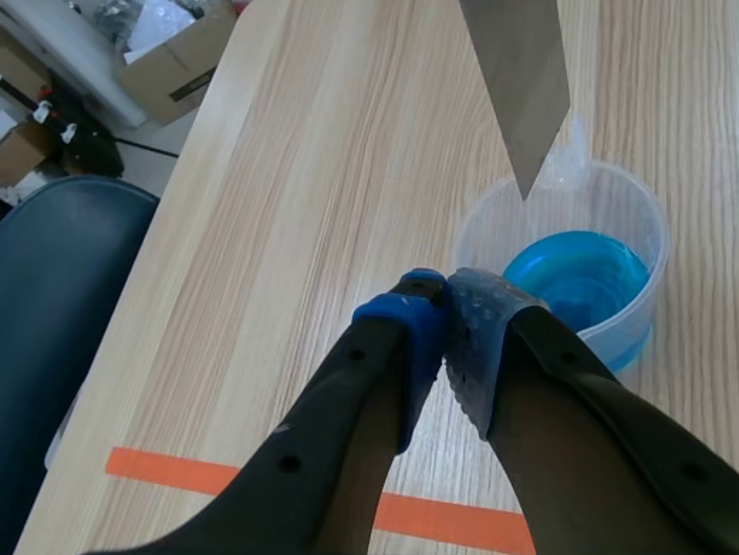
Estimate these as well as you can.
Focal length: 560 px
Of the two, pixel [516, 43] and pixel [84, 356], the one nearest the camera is pixel [516, 43].
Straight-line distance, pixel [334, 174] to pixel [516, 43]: 0.313 metres.
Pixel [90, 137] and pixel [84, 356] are 1.614 metres apart.
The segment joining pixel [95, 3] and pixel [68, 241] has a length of 2.057 metres.
